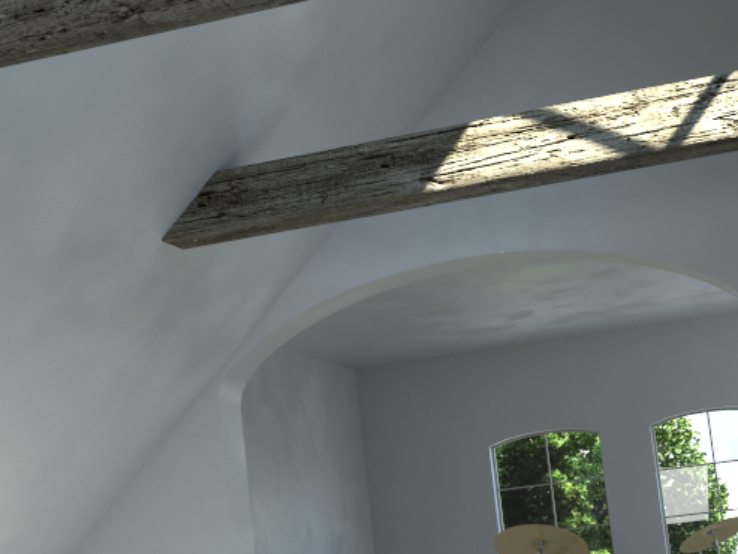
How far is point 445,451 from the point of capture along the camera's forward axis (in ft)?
37.2

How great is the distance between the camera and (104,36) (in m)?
3.31

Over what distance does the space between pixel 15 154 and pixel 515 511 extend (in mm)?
7656

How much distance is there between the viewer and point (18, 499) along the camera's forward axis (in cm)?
576

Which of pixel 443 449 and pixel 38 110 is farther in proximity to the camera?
pixel 443 449

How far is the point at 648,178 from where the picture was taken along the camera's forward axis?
596 cm

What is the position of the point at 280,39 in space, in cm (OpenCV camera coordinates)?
(-32, -86, 498)

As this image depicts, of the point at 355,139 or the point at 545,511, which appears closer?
the point at 355,139

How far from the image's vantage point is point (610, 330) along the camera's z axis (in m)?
11.0

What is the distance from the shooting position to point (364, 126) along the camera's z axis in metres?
5.94

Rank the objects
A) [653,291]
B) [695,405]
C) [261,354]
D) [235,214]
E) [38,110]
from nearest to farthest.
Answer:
1. [38,110]
2. [235,214]
3. [261,354]
4. [653,291]
5. [695,405]

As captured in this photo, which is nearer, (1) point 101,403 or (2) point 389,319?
(1) point 101,403

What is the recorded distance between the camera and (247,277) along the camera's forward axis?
6042mm

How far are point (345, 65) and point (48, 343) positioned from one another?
1.60 m

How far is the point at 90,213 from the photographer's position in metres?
4.79

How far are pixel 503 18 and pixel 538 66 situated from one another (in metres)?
0.29

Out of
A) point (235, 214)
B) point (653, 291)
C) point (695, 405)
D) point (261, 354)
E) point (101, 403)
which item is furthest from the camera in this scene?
point (695, 405)

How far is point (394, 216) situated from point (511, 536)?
119 inches

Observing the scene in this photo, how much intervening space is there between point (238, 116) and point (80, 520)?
7.66ft

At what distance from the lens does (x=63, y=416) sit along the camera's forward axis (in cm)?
559

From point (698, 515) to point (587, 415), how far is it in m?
1.24

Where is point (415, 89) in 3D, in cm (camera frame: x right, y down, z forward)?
(21, -84, 609)

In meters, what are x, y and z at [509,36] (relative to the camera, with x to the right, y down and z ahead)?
(0.66, -1.12, 6.29)
